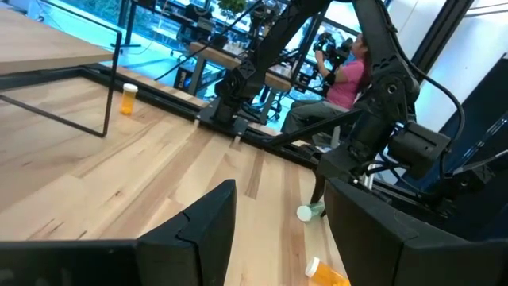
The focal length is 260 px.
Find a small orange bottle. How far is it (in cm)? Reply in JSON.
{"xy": [129, 87], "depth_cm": 51.9}
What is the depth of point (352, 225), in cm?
8.1
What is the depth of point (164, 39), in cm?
372.0
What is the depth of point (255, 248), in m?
0.35
